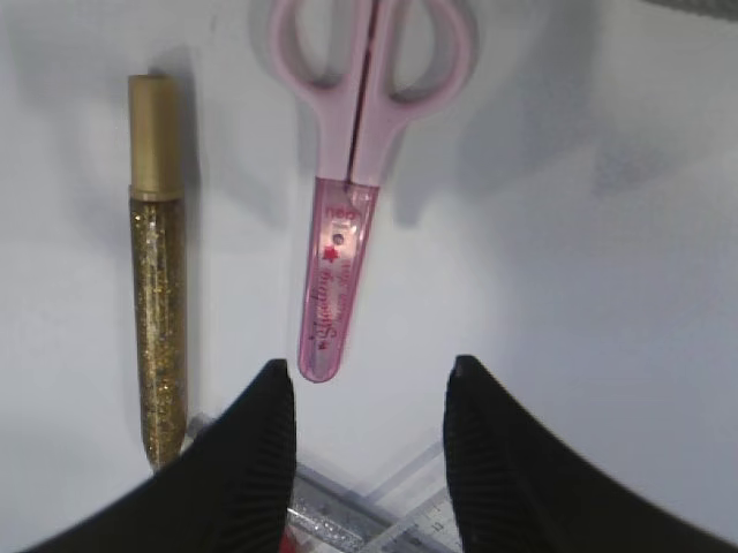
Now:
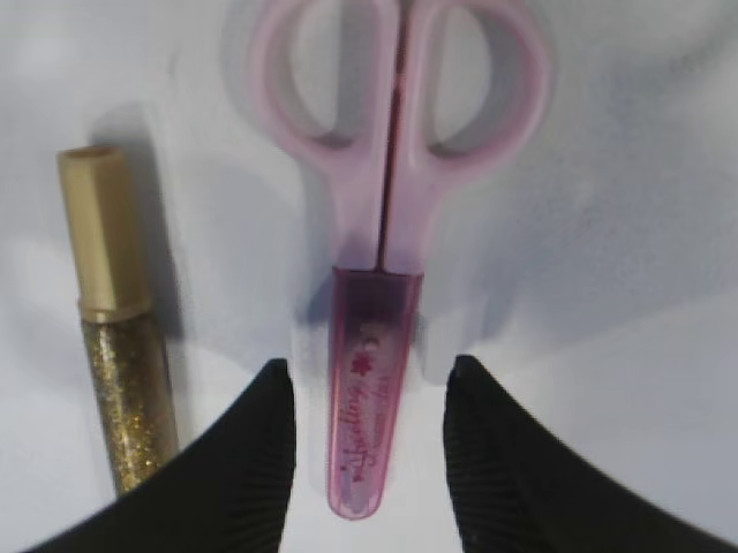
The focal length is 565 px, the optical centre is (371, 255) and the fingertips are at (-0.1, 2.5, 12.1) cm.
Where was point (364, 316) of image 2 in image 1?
[335, 214]
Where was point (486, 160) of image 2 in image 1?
[427, 105]
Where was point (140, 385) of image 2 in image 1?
[167, 253]
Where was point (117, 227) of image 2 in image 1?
[164, 131]
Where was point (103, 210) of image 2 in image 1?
[156, 117]
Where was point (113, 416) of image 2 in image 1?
[144, 275]
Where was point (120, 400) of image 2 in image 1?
[151, 262]
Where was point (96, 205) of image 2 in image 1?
[152, 113]
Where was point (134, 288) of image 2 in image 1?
[171, 181]
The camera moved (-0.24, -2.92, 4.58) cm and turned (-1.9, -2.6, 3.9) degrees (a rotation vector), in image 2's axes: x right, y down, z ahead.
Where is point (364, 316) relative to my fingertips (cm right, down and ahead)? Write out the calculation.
Match in image 1: (335, 214)
Lens distortion: small
With the camera's turn undone = (335, 214) rotated by (1.9, 2.6, -3.9) degrees = (357, 197)
Parallax in y = 197 - 316 = -119 px
Pixels from centre = 197 - 255 = -58 px
Depth = (focal length * move down - pixels from centre * move ahead) / parallax = (565 * (-2.92) - (-58) * 4.58) / (-119) = (-1649.8 - (-265.64)) / (-119) = -1384.16 / (-119) = 11.6 cm
Right of the camera = (x - centre x) * depth / focal length = (364 - 371) * 11.6 / 565 = -0.1 cm
Down from the camera = (y - centre y) * depth / focal length = (316 - 255) * 11.6 / 565 = 1.3 cm
From the fingertips = (right, down, depth) - fingertips = (-0.1, 1.3, 11.6) - (-0.1, 2.5, 12.1) = (0.0, -1.2, -0.5) cm
Between the fingers? maybe
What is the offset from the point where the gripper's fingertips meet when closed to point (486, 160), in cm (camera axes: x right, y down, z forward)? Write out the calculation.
Match in image 1: (427, 105)
Lens distortion: small
With the camera's turn undone = (427, 105) rotated by (1.9, 2.6, -3.9) degrees = (443, 80)
Parallax in y = 80 - 160 = -80 px
Pixels from centre = 80 - 255 = -175 px
Depth = (focal length * move down - pixels from centre * move ahead) / parallax = (565 * (-2.92) - (-175) * 4.58) / (-80) = (-1649.8 - (-801.5)) / (-80) = -848.3 / (-80) = 10.6 cm
Right of the camera = (x - centre x) * depth / focal length = (486 - 371) * 10.6 / 565 = 2.2 cm
Down from the camera = (y - centre y) * depth / focal length = (160 - 255) * 10.6 / 565 = -1.8 cm
From the fingertips = (right, down, depth) - fingertips = (2.2, -1.8, 10.6) - (-0.1, 2.5, 12.1) = (2.3, -4.3, -1.5) cm
Between the fingers? no
